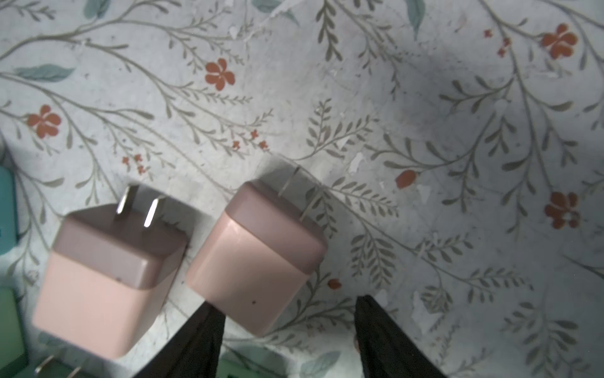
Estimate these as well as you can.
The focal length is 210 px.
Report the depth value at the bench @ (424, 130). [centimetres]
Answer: Somewhere near 10.4 cm.
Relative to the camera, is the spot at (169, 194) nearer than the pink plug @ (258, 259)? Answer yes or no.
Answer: No
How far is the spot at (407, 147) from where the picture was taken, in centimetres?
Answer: It's roughly 10.5 cm from the lens.
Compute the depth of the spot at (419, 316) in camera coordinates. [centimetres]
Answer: Maybe 10.9 cm.
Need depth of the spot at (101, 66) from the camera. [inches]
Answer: Somewhere near 4.0 in.
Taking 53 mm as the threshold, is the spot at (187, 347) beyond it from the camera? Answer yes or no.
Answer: Yes
